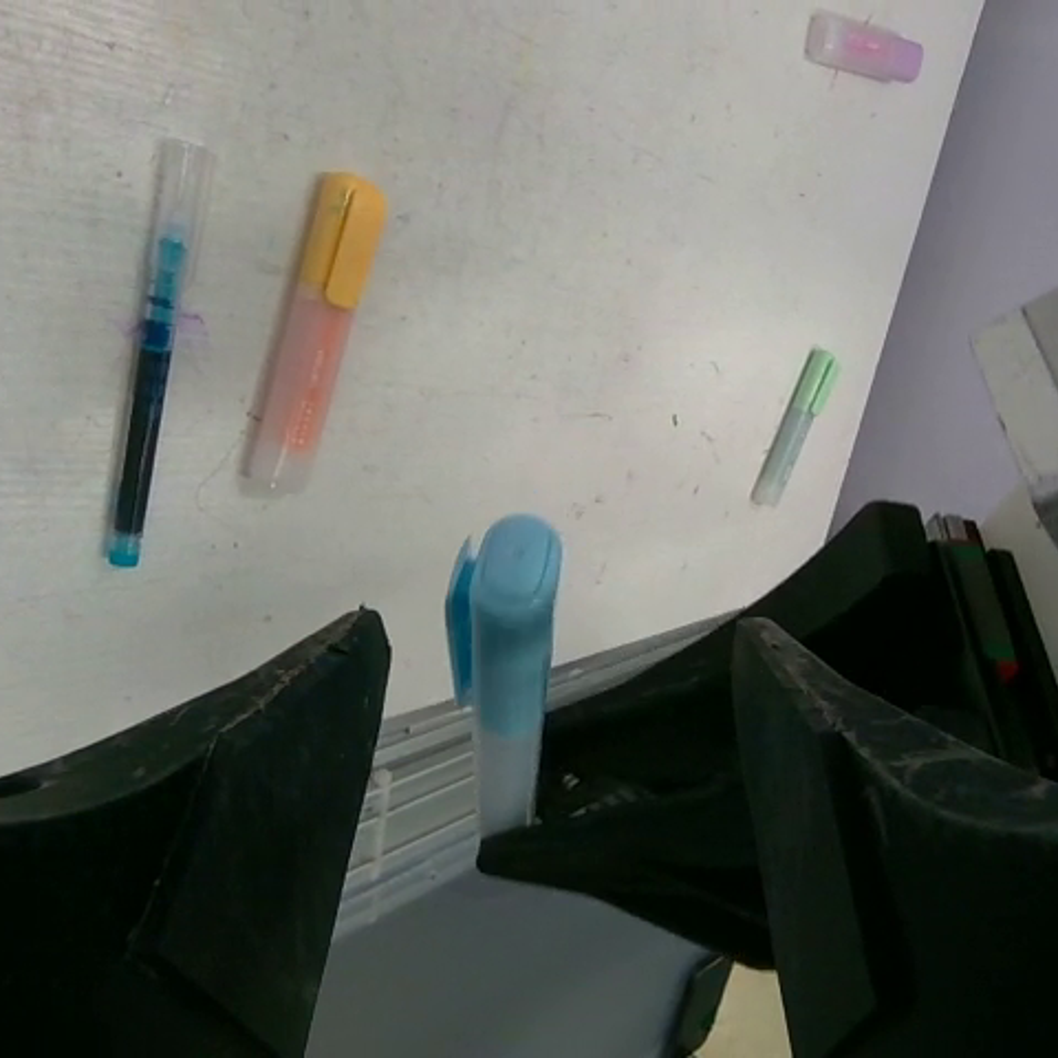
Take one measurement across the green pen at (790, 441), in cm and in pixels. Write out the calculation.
Actual size ≈ 12.1 cm
Opposite edges: (764, 505), (828, 350)
Apparent size = sqrt((828 - 764)^2 + (505 - 350)^2) = 168 px
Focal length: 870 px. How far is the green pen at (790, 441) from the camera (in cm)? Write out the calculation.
Depth = focal length * actual size / apparent size = 870 * 12.1 / 168 = 62.7 cm
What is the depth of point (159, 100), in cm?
26.1
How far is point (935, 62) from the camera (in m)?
0.611
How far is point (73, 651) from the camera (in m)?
0.302
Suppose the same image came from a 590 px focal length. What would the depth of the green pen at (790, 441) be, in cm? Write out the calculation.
Depth = focal length * actual size / apparent size = 590 * 12.1 / 168 = 42.5 cm
